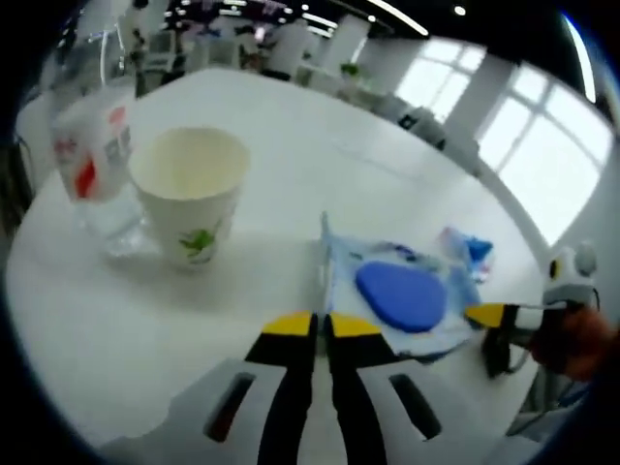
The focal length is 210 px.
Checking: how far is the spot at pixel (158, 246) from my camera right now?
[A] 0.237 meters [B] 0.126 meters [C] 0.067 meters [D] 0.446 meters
[B] 0.126 meters
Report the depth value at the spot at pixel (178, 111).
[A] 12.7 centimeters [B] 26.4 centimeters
[B] 26.4 centimeters
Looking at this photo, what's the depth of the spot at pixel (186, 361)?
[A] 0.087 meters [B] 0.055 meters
[A] 0.087 meters
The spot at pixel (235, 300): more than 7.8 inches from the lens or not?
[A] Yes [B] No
[B] No
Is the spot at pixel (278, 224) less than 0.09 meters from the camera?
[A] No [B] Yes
[A] No
